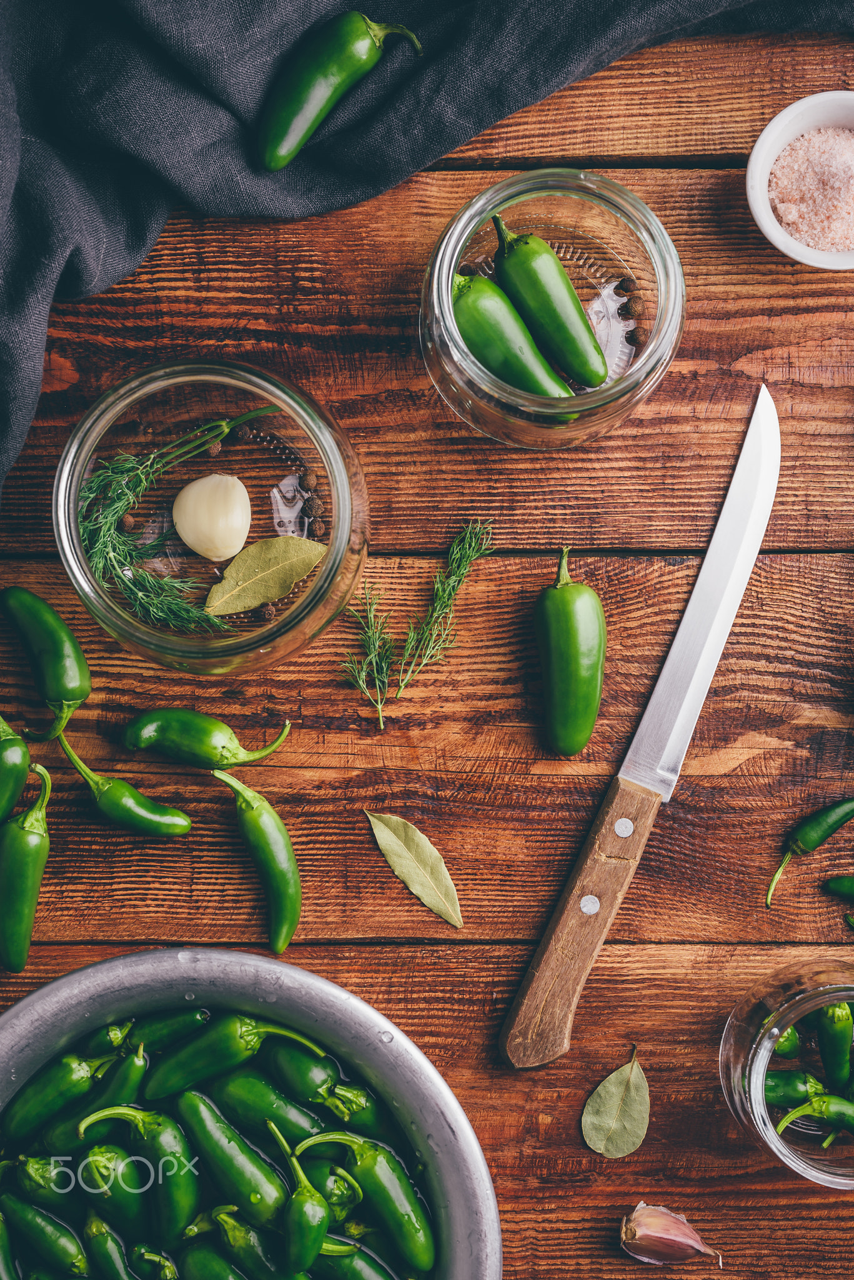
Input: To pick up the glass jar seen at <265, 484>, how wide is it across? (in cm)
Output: 9.6 centimetres
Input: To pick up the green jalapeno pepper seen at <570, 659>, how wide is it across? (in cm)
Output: 2.0 centimetres
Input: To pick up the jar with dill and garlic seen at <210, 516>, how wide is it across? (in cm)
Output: 9.6 centimetres
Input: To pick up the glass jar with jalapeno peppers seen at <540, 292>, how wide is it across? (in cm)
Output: 8.7 centimetres
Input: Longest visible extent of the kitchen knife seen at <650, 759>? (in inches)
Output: 9.0 inches
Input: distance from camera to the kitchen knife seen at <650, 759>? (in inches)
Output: 13.9 inches
